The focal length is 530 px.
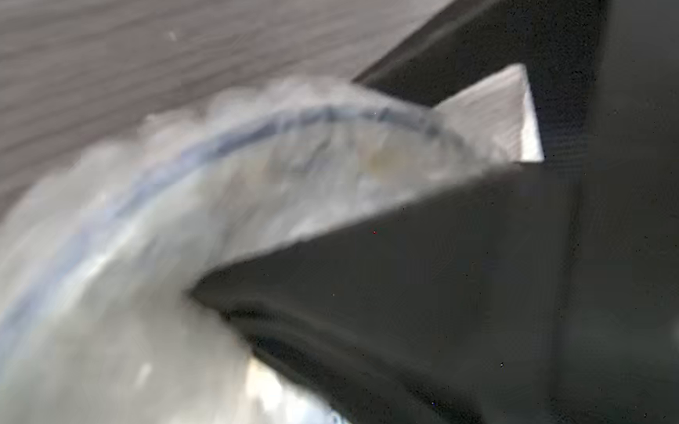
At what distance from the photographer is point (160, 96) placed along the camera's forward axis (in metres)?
0.111

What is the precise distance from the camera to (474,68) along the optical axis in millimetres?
114

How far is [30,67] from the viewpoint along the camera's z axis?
94 mm

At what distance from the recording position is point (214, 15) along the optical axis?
0.380 feet

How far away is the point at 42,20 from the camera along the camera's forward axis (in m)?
0.094
